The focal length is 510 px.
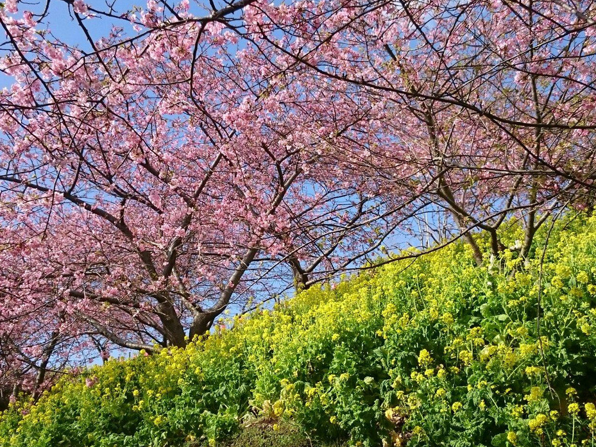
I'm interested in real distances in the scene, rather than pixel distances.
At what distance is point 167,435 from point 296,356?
198cm

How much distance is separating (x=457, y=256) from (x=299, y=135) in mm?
2999

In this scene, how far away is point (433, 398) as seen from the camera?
3.97m

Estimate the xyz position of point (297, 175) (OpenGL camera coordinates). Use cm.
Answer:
(-1, 89, -939)

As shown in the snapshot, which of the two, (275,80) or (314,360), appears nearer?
(275,80)

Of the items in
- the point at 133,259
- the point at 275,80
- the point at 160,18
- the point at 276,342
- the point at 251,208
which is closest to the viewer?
the point at 275,80

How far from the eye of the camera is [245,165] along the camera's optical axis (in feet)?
30.9

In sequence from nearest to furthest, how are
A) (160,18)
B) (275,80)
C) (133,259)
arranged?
(275,80), (160,18), (133,259)

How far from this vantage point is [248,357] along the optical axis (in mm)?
5942

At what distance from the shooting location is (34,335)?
37.3 feet

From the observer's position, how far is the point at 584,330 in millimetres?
3820

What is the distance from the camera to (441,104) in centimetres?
648

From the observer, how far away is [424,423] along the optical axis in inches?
153

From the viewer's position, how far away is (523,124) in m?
2.64

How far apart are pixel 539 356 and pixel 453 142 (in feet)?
12.3

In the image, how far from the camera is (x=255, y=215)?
8947 mm

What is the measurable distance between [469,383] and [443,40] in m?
4.89

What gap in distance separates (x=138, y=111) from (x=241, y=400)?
5.87 m

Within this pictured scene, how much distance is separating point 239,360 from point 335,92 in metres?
4.26

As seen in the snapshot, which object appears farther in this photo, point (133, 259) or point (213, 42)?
point (133, 259)

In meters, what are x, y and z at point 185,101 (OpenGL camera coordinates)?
(-1.51, 1.64, -6.86)

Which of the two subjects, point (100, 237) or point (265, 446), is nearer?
point (265, 446)

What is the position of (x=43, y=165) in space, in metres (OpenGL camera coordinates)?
(-2.41, 0.55, -4.90)
